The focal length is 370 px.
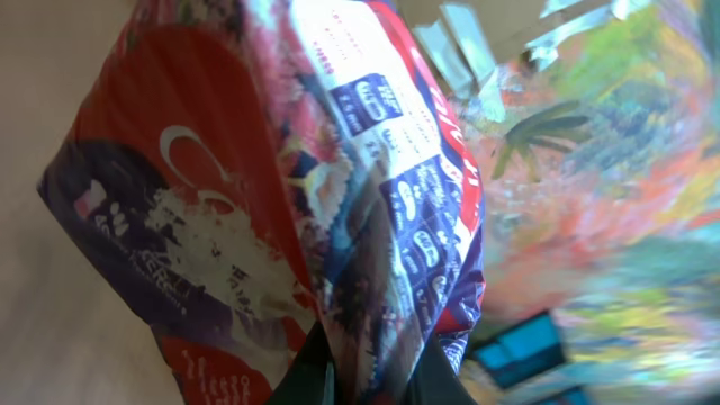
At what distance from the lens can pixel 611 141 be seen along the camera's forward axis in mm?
1044

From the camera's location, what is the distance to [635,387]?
209.3cm

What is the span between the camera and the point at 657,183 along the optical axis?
1.158 meters

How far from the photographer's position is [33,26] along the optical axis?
492mm

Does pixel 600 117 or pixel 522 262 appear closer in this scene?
pixel 600 117

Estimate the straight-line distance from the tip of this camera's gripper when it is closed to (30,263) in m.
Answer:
0.438

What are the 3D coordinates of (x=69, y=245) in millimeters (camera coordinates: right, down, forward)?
(-332, 48, 411)

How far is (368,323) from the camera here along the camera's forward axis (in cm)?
6.8

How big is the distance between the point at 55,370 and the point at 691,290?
208.2 centimetres

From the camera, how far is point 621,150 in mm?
1067

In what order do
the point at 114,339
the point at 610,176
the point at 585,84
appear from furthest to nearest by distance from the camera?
the point at 610,176 → the point at 585,84 → the point at 114,339

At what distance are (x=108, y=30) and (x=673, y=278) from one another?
6.582ft

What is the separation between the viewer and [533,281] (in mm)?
1420

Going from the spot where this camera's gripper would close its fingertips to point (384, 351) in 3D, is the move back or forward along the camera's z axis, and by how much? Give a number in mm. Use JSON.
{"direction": "back", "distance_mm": 26}

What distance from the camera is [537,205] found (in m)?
1.177

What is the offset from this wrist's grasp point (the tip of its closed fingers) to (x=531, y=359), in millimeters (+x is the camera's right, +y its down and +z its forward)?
(735, 639, 1470)

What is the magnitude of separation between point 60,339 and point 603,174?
131.7 centimetres

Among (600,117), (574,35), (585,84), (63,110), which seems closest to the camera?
(63,110)

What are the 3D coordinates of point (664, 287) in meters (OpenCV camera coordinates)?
(1.269, 0.352, 1.516)

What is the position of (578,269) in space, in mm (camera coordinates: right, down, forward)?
(838, 255, 1400)

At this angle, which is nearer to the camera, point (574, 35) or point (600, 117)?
point (574, 35)

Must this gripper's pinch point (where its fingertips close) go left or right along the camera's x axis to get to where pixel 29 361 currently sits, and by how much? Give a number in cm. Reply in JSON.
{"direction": "left", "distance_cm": 30.8}

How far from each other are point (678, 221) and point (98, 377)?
5.439 ft

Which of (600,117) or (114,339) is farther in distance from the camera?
(600,117)

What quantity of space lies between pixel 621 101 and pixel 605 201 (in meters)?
0.363

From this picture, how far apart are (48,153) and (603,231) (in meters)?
1.498

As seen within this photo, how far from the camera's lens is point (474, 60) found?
854 mm
